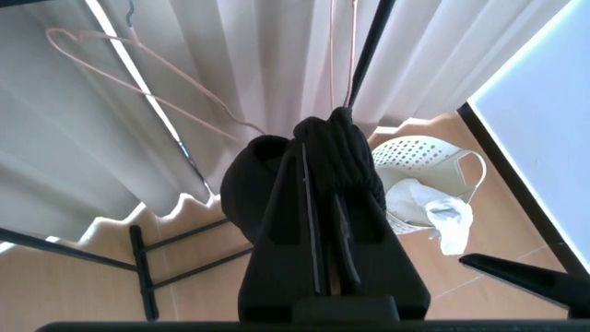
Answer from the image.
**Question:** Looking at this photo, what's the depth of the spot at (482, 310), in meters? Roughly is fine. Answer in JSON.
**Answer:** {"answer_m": 1.3}

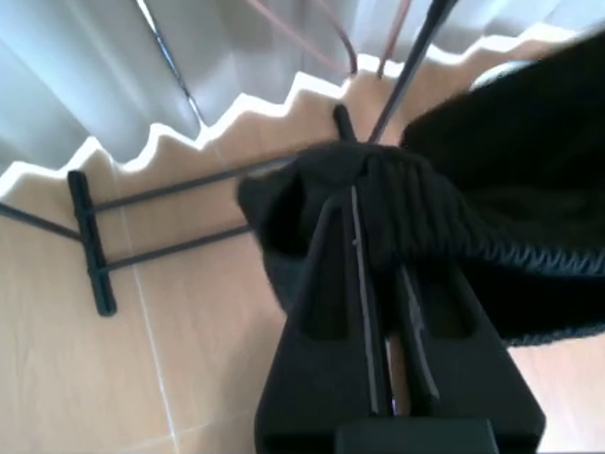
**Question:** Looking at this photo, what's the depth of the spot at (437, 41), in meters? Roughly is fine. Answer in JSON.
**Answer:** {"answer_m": 1.3}

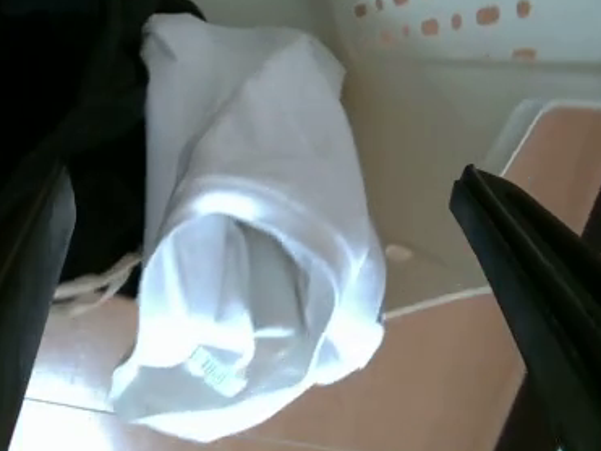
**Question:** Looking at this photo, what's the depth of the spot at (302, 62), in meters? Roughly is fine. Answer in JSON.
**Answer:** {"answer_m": 0.4}

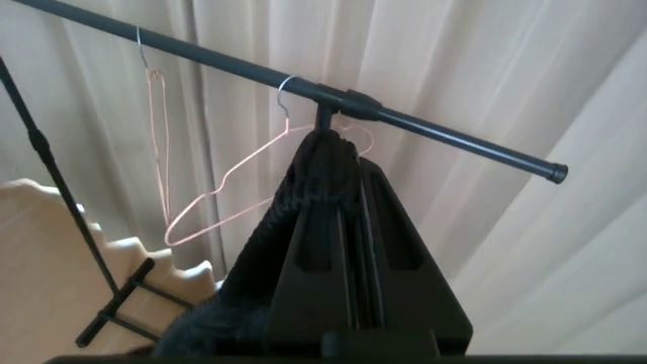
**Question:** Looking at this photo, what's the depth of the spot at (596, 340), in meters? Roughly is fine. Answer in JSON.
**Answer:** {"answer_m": 0.9}

